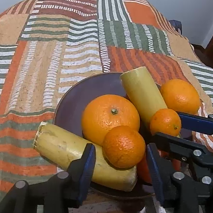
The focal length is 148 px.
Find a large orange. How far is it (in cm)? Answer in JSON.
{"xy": [111, 115], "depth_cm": 15.0}
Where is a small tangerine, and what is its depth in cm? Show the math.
Pixel: (123, 146)
Opposite edges: (108, 131), (138, 163)
Size in the image = sqrt((138 - 108)^2 + (163 - 131)^2) = 44 px
True size: about 3.6 cm
Distance = focal length * true size / size in the image = 148 * 3.6 / 44 = 12.1 cm
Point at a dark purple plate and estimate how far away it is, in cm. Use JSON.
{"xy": [83, 88], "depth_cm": 21.4}
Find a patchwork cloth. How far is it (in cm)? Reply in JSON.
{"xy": [25, 74], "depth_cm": 22.1}
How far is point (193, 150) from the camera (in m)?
0.105
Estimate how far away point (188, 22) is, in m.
1.479
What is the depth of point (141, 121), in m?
0.184
